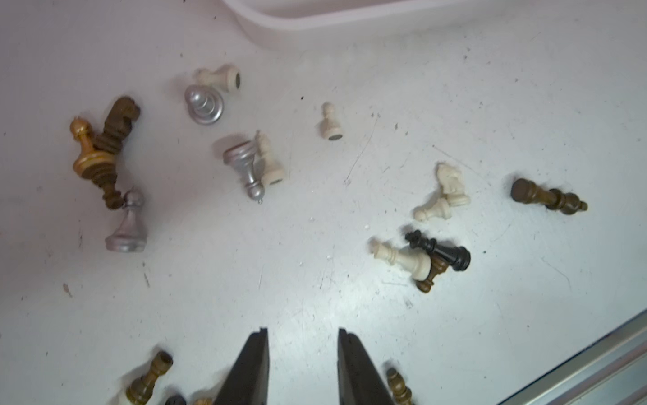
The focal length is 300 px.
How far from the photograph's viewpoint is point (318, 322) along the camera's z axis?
0.236m

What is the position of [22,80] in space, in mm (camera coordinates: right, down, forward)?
(-215, -81, 194)

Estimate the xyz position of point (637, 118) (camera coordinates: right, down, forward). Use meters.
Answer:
(0.254, -0.065, 0.262)

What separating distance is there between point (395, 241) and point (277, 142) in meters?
0.115

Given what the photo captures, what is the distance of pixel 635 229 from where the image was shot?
26.8 cm

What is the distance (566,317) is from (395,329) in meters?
0.140

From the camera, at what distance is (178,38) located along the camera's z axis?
0.679 feet

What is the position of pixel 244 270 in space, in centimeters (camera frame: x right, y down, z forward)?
(-6.0, 4.7, 22.6)

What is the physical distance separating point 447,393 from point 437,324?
5.1cm

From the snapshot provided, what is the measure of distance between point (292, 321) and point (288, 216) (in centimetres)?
7.4

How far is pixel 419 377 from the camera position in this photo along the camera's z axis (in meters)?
0.250

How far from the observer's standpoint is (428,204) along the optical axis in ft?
0.796

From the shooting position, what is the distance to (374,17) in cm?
16.3

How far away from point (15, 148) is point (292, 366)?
250 millimetres

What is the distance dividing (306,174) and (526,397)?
0.788 ft

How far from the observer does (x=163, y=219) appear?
0.704 ft

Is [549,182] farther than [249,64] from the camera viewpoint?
Yes

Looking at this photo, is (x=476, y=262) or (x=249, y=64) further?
(x=476, y=262)

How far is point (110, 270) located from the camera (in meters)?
0.212

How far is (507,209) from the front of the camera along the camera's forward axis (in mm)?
252
